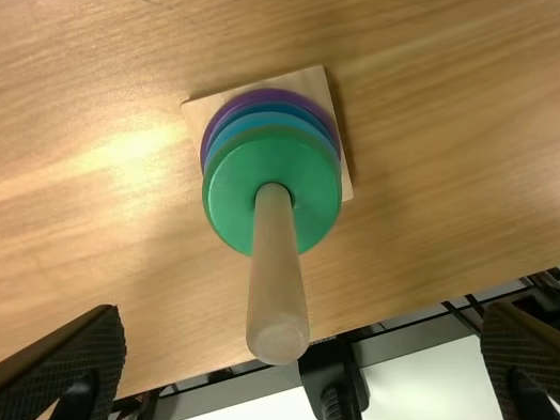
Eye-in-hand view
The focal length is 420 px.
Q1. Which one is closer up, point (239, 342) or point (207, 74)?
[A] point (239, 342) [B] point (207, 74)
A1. [B]

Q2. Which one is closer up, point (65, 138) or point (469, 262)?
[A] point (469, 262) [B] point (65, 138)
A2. [B]

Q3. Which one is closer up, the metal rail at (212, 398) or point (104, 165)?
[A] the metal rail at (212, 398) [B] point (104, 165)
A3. [B]

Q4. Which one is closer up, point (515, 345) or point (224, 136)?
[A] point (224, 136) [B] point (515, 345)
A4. [B]

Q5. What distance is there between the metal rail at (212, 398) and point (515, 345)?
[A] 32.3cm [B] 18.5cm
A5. [A]

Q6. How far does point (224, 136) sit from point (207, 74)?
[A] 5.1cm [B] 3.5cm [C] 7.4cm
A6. [C]

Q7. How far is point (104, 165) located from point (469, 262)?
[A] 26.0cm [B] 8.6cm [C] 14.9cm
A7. [A]

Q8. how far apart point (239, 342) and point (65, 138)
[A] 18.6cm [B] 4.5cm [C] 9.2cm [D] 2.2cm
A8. [A]

